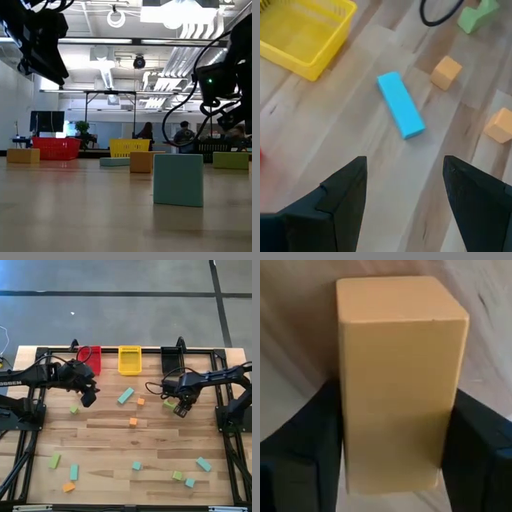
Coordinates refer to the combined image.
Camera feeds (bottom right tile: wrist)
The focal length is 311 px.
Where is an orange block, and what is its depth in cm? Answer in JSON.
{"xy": [398, 375], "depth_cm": 7.5}
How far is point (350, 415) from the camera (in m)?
0.081
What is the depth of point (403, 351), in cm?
7.2
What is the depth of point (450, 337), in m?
0.071
